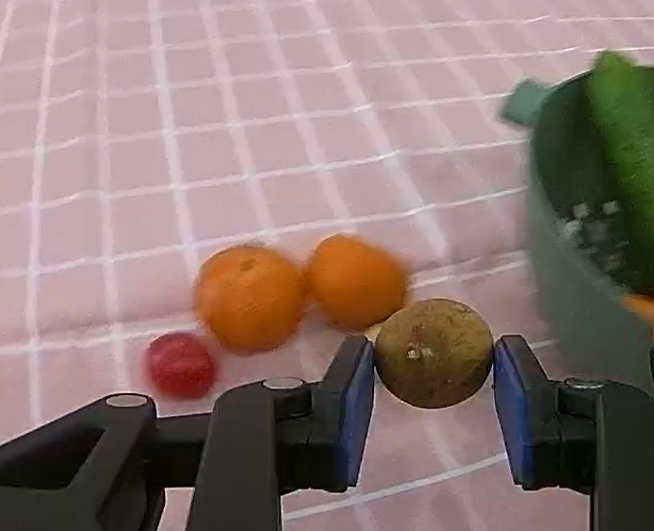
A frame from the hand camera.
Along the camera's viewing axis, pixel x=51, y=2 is 495mm out.
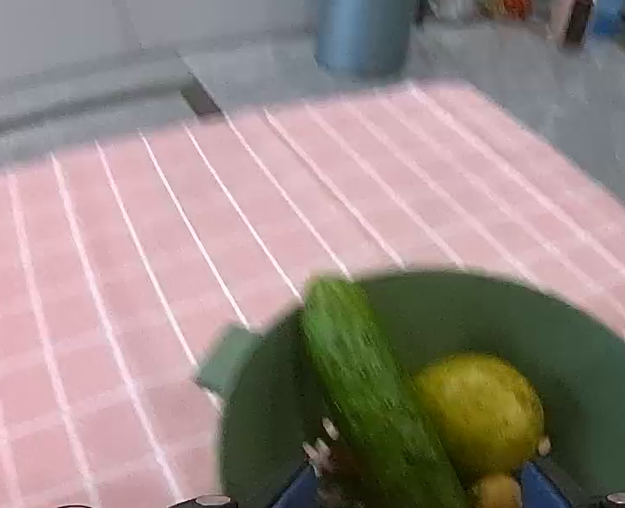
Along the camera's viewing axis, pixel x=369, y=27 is 1506mm out.
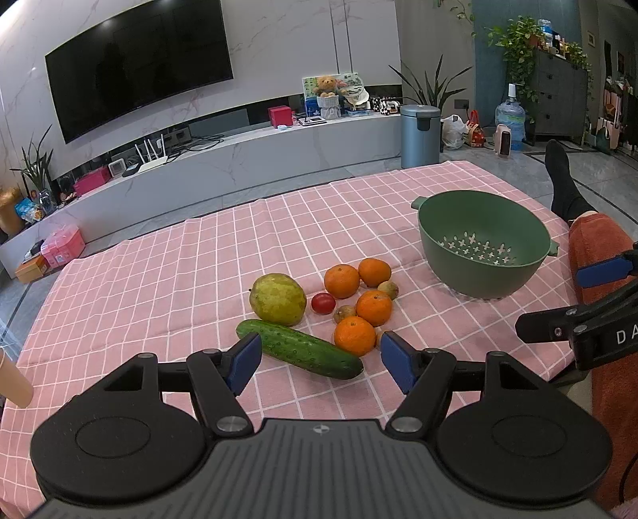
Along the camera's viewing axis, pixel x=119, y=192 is 1474mm out.
